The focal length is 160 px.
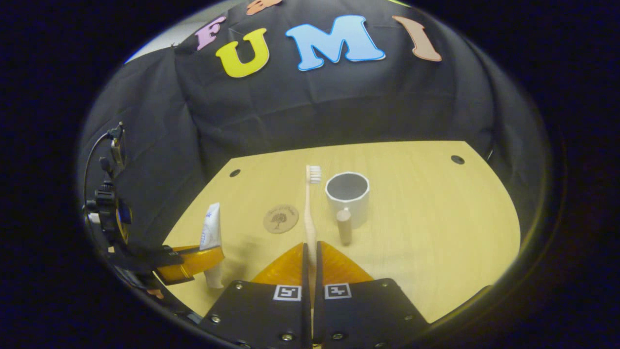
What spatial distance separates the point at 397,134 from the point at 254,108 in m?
0.698

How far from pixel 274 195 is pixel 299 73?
1.866ft

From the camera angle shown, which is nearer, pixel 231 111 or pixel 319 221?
pixel 319 221

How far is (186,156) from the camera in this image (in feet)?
2.523

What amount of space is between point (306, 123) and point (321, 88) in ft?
0.646

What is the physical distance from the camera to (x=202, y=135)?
2.982ft

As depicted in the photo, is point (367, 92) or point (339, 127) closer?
point (367, 92)

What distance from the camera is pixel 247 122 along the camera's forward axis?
0.767 metres

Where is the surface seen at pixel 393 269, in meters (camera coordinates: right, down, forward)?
(0.141, 0.181, 0.189)

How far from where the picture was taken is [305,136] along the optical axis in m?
0.730

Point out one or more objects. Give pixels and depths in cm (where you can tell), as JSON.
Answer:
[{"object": "wooden handle", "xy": [344, 225], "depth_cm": 20.9}, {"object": "black cloth wall", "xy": [314, 105], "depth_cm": 61.6}, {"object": "round cork coaster", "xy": [280, 217], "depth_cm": 35.2}, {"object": "pale toothbrush", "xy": [311, 230], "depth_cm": 14.8}, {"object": "white cup", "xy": [347, 196]}, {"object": "tube", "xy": [211, 242], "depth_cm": 16.5}]

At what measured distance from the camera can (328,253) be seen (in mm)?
118

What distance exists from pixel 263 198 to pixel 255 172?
17.9 cm

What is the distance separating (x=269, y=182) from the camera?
491mm

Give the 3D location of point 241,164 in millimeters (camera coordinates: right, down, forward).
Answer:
(-313, -52, 664)

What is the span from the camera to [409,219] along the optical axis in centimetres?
26.2

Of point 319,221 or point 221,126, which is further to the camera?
point 221,126

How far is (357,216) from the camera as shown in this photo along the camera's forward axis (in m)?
0.259
